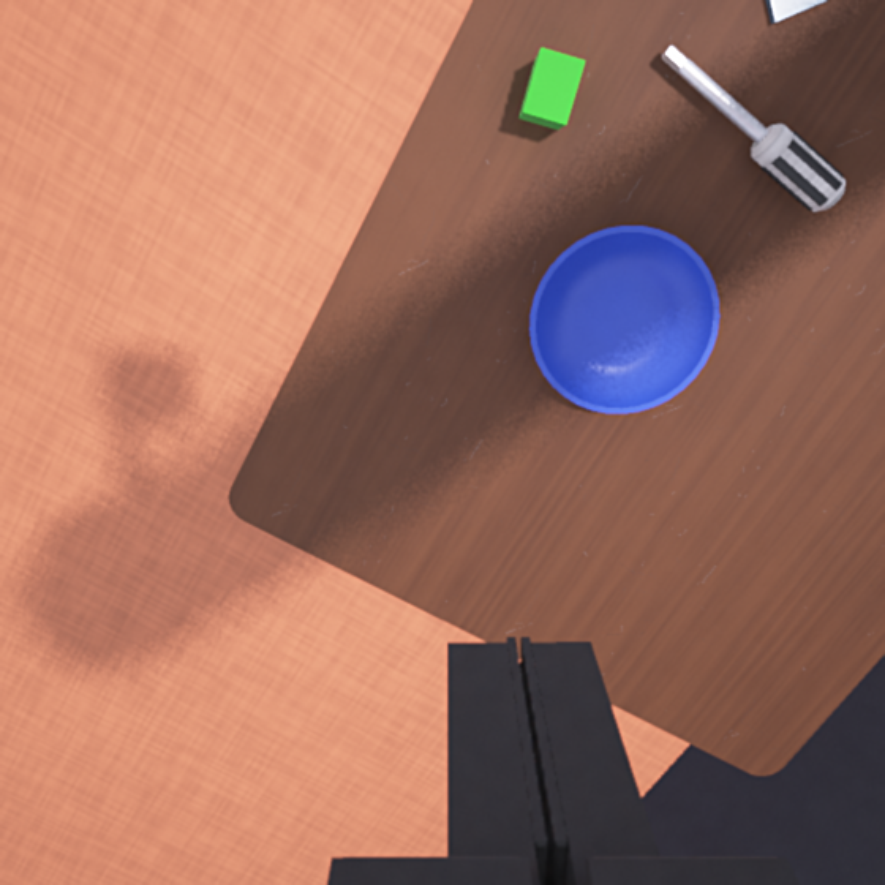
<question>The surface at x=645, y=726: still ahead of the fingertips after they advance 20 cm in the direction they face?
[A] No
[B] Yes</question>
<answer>B</answer>
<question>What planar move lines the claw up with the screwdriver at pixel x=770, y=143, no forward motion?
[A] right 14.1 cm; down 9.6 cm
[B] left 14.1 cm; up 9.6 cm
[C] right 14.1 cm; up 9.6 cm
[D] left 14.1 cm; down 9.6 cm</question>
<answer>C</answer>
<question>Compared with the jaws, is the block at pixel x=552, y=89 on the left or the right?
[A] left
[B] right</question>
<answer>B</answer>
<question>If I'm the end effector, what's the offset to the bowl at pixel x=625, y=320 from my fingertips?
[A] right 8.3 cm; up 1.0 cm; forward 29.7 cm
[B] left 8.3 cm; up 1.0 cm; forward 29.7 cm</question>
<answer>A</answer>
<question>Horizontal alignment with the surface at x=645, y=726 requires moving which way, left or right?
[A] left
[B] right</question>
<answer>B</answer>
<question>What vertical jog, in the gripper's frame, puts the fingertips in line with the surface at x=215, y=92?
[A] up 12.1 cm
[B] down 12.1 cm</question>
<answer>A</answer>
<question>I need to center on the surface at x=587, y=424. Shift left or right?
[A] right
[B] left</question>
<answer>A</answer>
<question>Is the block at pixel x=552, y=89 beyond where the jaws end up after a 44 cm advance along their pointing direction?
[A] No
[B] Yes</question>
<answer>A</answer>
